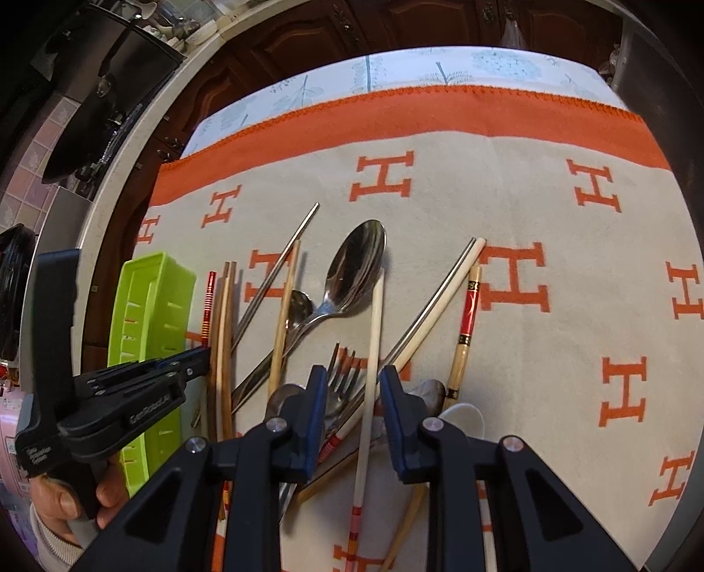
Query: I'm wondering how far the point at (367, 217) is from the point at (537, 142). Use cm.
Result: 15.9
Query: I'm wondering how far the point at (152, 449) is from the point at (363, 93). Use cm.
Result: 41.7
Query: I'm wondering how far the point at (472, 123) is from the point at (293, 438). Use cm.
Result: 24.6
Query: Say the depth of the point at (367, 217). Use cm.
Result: 18.4
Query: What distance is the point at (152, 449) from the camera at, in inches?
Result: 6.6
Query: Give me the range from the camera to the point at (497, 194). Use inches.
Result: 6.1
